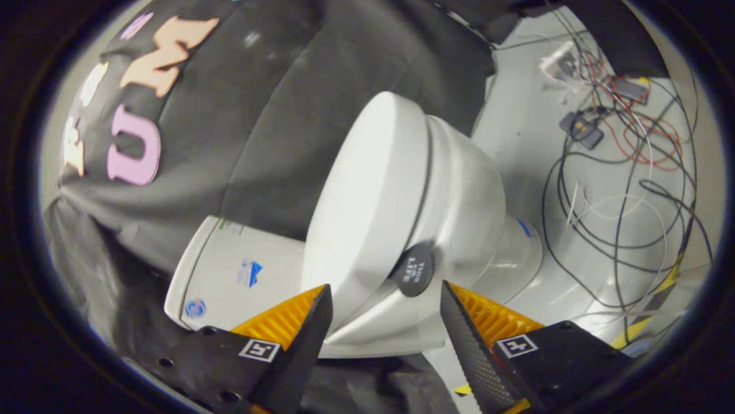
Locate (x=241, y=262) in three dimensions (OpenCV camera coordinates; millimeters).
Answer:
(-287, 144, 464)

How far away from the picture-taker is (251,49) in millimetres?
506

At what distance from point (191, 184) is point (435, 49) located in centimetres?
101.2

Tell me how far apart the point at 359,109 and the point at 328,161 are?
0.216 m

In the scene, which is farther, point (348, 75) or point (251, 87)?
point (348, 75)

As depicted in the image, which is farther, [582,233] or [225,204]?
[225,204]

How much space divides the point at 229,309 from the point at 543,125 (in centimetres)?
90.7

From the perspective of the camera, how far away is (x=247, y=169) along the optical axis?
0.666 m

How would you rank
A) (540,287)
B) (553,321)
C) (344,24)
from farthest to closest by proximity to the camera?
(344,24) > (540,287) > (553,321)

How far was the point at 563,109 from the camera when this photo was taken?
1.336ft

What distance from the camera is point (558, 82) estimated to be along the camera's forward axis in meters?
0.395

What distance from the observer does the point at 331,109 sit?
2.201 feet

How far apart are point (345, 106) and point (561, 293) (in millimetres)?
812

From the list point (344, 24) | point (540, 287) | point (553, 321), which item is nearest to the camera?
point (553, 321)

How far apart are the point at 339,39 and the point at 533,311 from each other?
3.347 ft

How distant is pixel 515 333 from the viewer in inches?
3.01

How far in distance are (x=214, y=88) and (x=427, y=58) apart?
0.728 m

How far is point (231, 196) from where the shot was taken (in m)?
0.682

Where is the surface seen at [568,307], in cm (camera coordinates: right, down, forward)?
(37.9, 23.3, 28.5)

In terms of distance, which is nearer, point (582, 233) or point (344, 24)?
point (582, 233)

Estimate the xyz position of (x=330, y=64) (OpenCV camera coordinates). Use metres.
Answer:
(-0.129, -0.516, 0.610)

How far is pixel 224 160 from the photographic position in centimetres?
63.4

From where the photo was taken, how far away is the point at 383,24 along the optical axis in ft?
1.899
